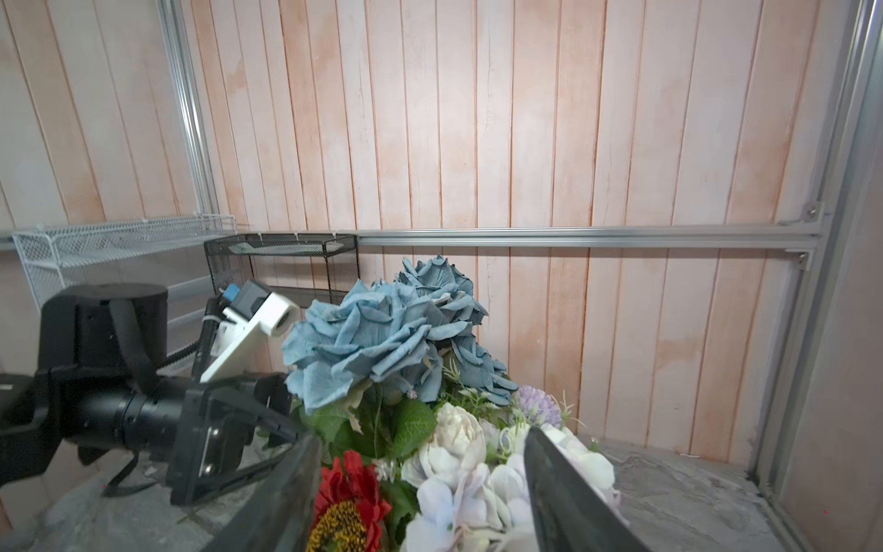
Question: Depth to the red bloom seen at (354,485), please. Answer in meters. Reply in plain English.
Answer: The distance from the camera to the red bloom seen at (354,485) is 0.177 m.

Question: In the wrist-mounted camera's frame, is an up or a down shift needed to point at the red bloom seen at (354,485)? Reply in plain English.
Answer: In the wrist camera frame, the gripper points at the red bloom seen at (354,485) by going down.

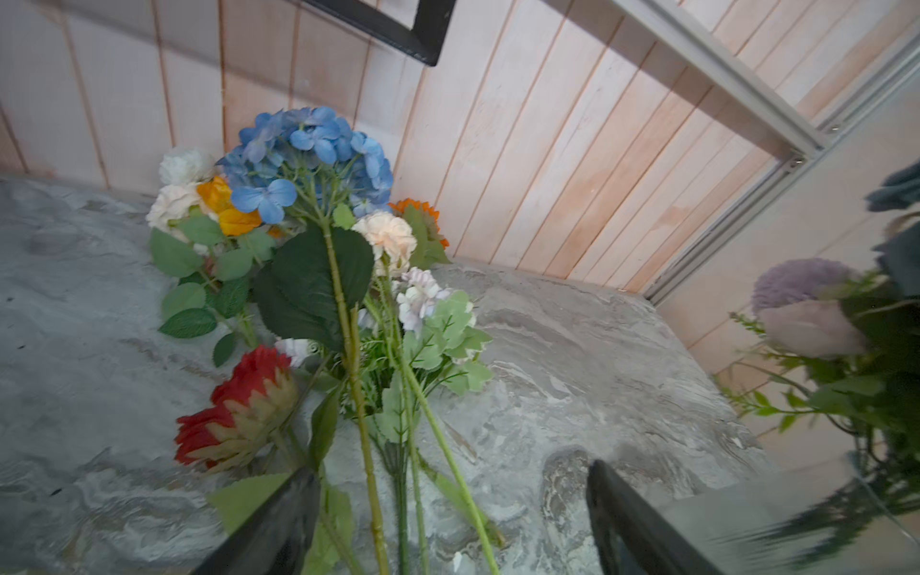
Question: Depth to the thick yellow-green stem seen at (350,322), please. Answer in meters. Reply in plain English.
Answer: The distance from the camera to the thick yellow-green stem seen at (350,322) is 0.307 m.

